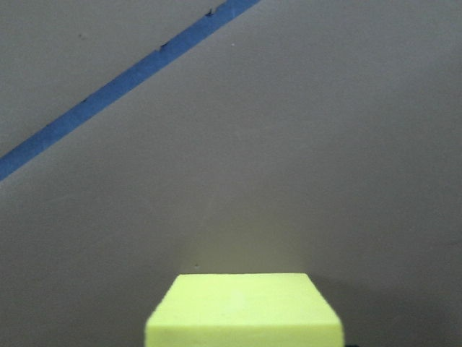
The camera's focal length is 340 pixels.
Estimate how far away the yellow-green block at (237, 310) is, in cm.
11.4
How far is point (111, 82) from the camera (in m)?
0.170
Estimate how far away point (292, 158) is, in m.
0.166
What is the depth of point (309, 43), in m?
0.168
